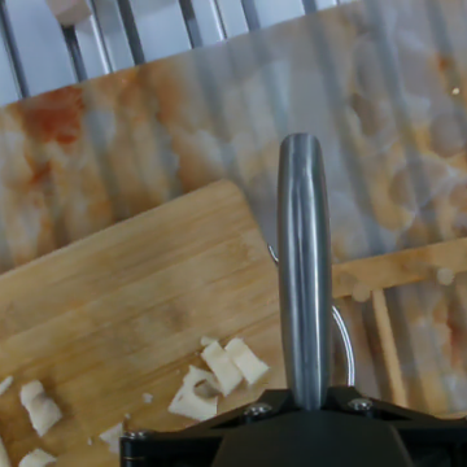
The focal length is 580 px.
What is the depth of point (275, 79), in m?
0.40
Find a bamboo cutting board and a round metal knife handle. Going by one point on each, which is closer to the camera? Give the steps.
Bamboo cutting board: pixel (90, 322), depth ≈ 37.5 cm
Round metal knife handle: pixel (305, 287), depth ≈ 15.1 cm
Comparison: 15.1 < 37.5
Closer: round metal knife handle
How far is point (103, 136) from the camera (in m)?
0.39
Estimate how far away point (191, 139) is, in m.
0.40
